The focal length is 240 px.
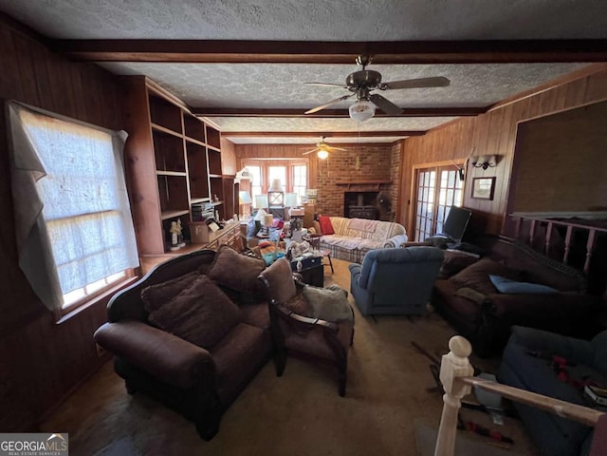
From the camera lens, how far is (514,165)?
9.81 feet

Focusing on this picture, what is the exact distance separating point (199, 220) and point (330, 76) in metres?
2.37

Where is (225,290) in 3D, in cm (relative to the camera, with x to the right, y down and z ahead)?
(-72, 57, 220)

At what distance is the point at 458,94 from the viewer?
284 centimetres

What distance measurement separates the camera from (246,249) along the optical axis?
4.26 meters

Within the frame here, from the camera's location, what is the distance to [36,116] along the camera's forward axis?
5.16 ft

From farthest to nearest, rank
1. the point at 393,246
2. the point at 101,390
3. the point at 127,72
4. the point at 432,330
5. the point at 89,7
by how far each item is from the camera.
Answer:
1. the point at 393,246
2. the point at 432,330
3. the point at 127,72
4. the point at 101,390
5. the point at 89,7

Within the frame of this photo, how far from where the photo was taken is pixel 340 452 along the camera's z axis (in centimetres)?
143

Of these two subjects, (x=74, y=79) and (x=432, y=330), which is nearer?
(x=74, y=79)

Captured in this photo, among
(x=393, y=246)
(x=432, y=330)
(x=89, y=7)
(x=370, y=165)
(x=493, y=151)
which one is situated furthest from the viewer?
(x=370, y=165)

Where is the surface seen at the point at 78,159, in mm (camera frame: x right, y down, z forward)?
(-1740, -531, 1852)

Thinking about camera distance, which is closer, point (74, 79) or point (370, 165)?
point (74, 79)

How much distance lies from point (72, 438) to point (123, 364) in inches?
17.8

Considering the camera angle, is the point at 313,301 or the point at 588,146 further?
the point at 588,146

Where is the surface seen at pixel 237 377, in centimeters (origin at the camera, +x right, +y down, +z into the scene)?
(-46, 105, 168)

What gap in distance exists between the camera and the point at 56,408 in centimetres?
169

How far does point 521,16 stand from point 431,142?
11.6ft

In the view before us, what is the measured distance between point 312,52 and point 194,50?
856 mm

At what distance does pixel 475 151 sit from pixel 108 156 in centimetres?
460

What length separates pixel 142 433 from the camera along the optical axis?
1.53 meters

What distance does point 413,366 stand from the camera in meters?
2.12

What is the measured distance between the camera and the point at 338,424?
1.60m

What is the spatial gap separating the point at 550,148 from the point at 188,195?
182 inches
